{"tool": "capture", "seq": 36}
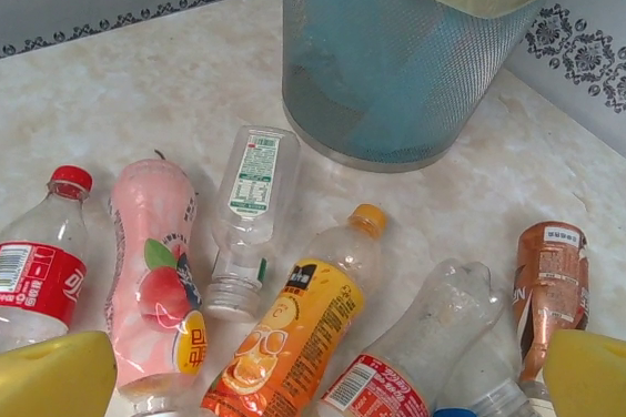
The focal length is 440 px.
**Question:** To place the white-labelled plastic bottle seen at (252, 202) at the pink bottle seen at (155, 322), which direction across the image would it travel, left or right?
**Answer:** left

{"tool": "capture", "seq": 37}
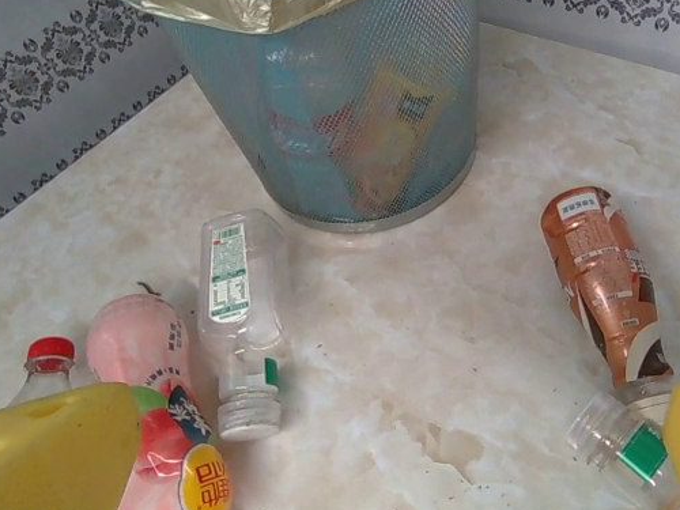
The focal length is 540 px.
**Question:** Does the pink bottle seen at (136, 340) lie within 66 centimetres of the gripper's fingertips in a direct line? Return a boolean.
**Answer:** true

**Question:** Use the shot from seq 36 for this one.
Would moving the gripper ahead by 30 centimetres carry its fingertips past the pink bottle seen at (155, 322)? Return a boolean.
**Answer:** true

